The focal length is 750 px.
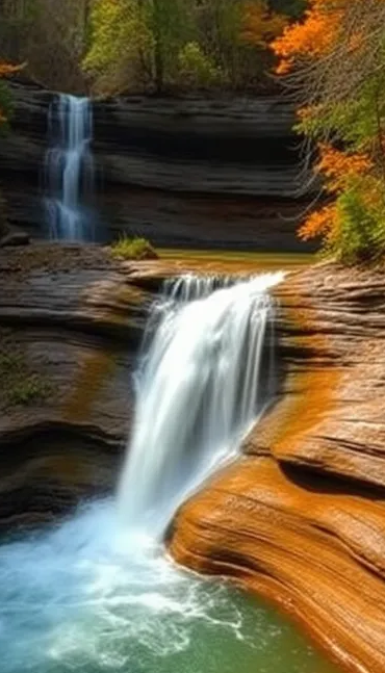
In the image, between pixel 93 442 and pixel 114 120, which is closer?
pixel 93 442

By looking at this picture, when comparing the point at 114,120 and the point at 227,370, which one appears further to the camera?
the point at 114,120

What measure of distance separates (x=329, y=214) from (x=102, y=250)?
421cm

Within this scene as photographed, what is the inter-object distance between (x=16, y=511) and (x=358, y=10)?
276 inches

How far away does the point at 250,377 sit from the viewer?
33.4ft

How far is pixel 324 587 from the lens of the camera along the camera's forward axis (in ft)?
22.4

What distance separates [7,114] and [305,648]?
48.8 ft

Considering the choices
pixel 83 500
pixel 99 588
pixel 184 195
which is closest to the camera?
pixel 99 588

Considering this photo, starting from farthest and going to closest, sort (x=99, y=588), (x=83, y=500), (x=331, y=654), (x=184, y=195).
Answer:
(x=184, y=195), (x=83, y=500), (x=99, y=588), (x=331, y=654)

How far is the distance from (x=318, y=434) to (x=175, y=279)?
461 centimetres

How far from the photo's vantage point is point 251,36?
27839mm

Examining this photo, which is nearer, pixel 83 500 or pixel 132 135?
pixel 83 500

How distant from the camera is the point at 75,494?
32.0 ft

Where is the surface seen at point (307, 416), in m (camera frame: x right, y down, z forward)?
(1.36, 0.94, 8.82)

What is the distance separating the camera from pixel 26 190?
2086cm

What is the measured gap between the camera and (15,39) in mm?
30909

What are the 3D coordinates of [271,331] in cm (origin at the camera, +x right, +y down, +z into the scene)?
(109, -7, 1034)

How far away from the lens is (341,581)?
264 inches

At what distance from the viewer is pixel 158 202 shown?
2210 centimetres

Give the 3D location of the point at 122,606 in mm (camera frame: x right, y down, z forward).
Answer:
(-710, 2731, 7547)

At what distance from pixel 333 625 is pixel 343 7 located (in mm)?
6817

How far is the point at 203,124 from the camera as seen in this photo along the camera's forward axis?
22.7 meters

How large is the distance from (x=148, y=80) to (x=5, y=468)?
63.9 ft
